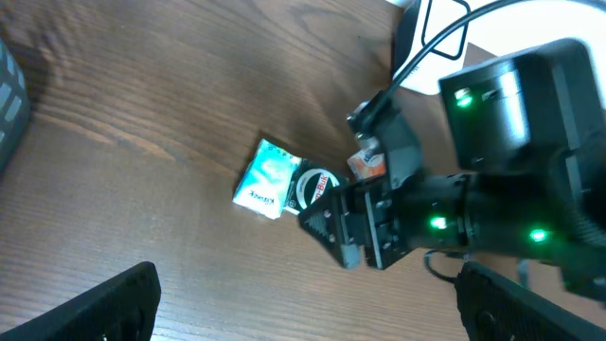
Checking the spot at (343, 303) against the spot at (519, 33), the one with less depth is the spot at (343, 303).
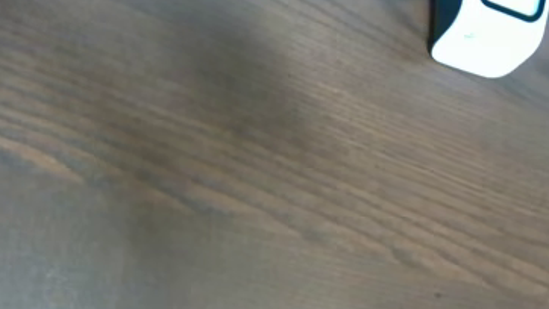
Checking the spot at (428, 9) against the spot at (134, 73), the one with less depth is the spot at (134, 73).
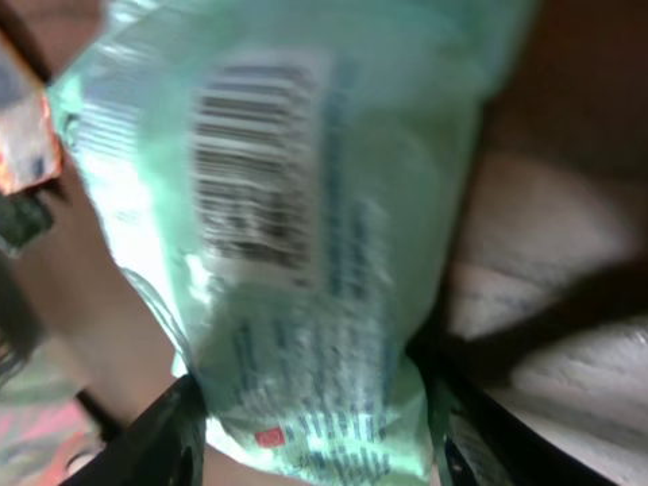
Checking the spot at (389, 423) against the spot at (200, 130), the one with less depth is the spot at (200, 130).
